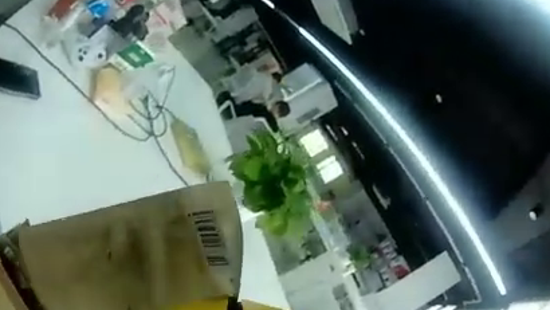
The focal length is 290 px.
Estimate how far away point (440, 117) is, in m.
2.722
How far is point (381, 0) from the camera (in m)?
2.593
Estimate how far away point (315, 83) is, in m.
5.224
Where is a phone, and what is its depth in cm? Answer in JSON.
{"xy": [26, 79], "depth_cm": 40.1}
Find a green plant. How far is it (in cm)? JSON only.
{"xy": [270, 168], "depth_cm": 82.3}
